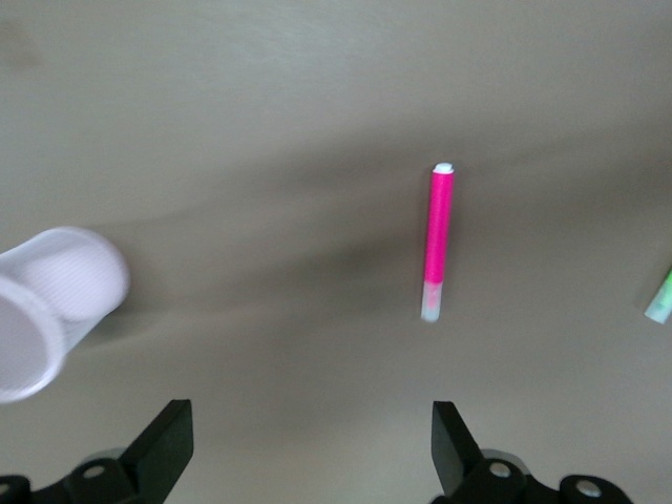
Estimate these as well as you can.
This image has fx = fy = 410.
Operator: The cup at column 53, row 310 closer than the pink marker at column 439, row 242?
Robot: yep
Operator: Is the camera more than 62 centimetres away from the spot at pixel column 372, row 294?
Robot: nope
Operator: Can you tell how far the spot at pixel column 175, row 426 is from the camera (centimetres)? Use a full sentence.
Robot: The estimated depth of the spot at pixel column 175, row 426 from the camera is 13.6 centimetres.
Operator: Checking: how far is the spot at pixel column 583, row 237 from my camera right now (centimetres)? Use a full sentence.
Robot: From the viewpoint of this photo, the spot at pixel column 583, row 237 is 33.6 centimetres away.
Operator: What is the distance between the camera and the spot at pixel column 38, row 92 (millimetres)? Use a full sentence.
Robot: The depth of the spot at pixel column 38, row 92 is 280 millimetres.
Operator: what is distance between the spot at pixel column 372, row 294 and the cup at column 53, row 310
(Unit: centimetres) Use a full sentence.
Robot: Going straight from the spot at pixel column 372, row 294 to the cup at column 53, row 310 covers 22.9 centimetres.
